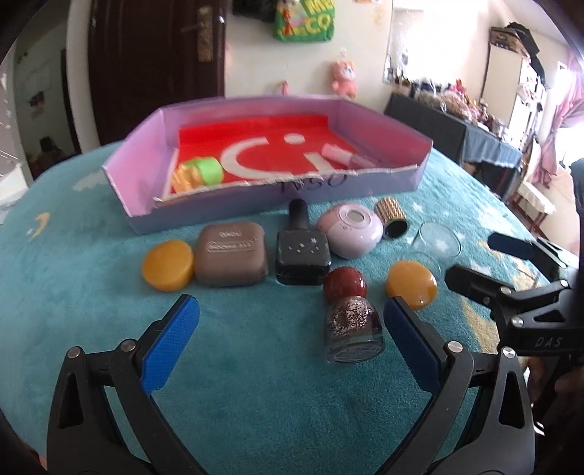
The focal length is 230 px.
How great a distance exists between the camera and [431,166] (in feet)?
1.05

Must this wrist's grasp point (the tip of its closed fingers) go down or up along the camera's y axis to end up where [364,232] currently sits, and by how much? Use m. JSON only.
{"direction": "up", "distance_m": 0.035}

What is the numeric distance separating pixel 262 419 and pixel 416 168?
0.814 ft

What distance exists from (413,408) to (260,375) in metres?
0.09

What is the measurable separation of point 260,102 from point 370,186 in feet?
0.75

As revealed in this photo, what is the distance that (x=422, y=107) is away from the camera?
3.318 ft

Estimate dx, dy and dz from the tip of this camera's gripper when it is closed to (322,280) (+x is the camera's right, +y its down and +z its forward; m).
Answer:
(0.020, -0.005, 0.008)

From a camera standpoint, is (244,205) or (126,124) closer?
(244,205)

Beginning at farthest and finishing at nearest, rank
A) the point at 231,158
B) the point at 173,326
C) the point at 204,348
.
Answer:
the point at 231,158 → the point at 204,348 → the point at 173,326

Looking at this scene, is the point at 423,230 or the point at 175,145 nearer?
the point at 423,230

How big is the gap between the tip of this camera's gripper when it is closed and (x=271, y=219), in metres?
0.07

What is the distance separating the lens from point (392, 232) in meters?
0.17

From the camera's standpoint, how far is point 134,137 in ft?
0.56

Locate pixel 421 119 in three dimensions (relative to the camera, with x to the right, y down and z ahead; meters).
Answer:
(0.777, -0.673, 1.051)

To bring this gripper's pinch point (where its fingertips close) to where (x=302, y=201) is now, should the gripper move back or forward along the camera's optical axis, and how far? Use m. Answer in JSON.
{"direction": "forward", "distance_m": 0.054}

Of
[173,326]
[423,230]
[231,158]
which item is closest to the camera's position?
[173,326]

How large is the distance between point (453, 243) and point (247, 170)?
0.23 metres

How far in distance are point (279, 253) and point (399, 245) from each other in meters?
0.10

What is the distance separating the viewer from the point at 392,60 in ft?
3.50

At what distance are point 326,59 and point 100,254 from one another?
4.590ft

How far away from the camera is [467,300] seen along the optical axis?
131 mm

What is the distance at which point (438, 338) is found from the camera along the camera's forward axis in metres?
0.07

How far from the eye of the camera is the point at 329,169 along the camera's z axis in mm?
260

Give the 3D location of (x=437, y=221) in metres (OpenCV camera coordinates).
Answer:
(0.155, -0.012, 0.202)

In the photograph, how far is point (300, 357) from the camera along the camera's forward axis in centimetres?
10.6

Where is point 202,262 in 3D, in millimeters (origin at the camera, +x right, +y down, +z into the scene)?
(-54, 18, 129)
